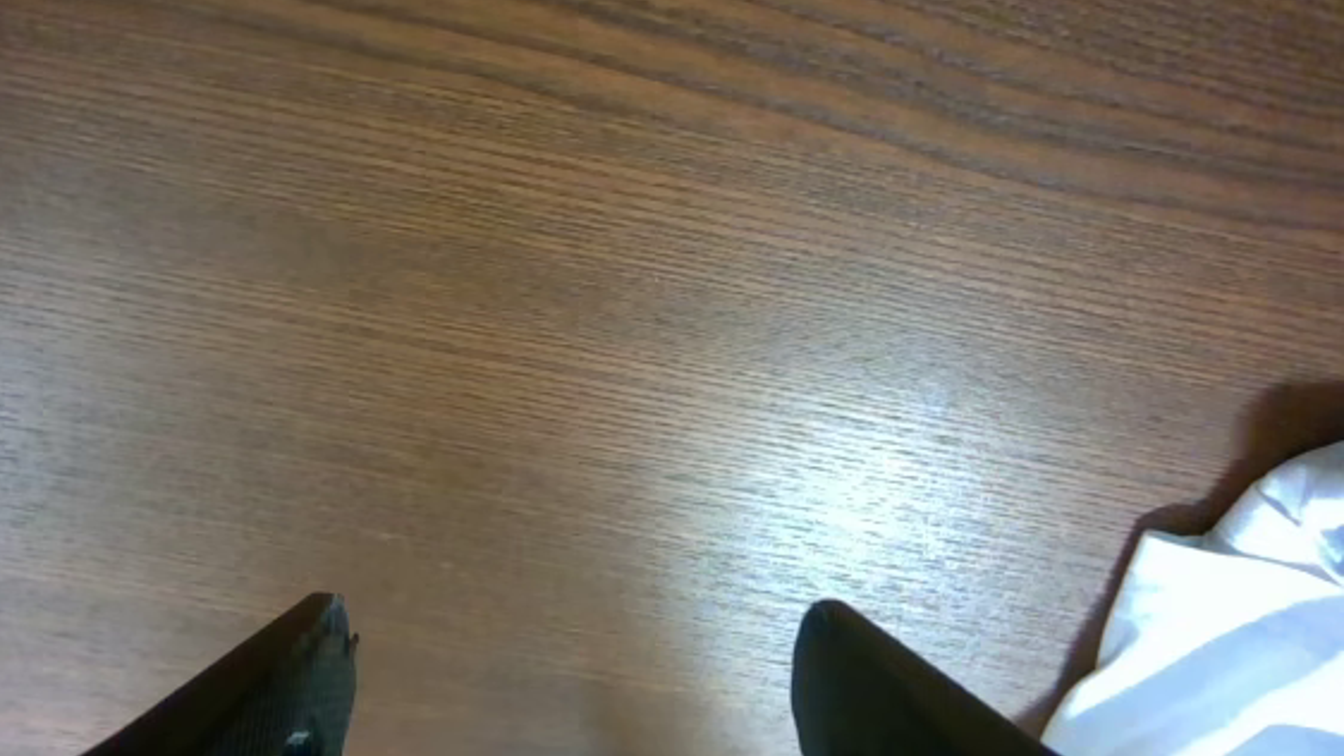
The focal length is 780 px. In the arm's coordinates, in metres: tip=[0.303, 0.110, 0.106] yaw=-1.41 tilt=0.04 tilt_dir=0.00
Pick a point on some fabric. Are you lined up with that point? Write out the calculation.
Fabric: at (1208, 702)
Spot straight below the gripper: (572, 313)
Gap right in the picture ~ 0.192 m
Gap up in the picture ~ -0.115 m
Picture right, in the arm's axes = (cos(yaw), sin(yaw)) = (cos(-1.41), sin(-1.41)) = (0.160, -0.987)
Picture up, in the arm's axes = (-sin(yaw), cos(yaw)) = (0.987, 0.160)
Move = gap right * picture right + gap up * picture up = 0.192 * (0.160, -0.987) + (-0.115) * (0.987, 0.160) = (-0.083, -0.208) m
Goal = tip + move = (0.303, 0.110) + (-0.083, -0.208) = (0.220, -0.098) m
Distance to move = sqrt((-0.083)**2 + (-0.208)**2) = 0.224 m
Lined up (within 0.02 m)? 0.224 >= 0.02, so no
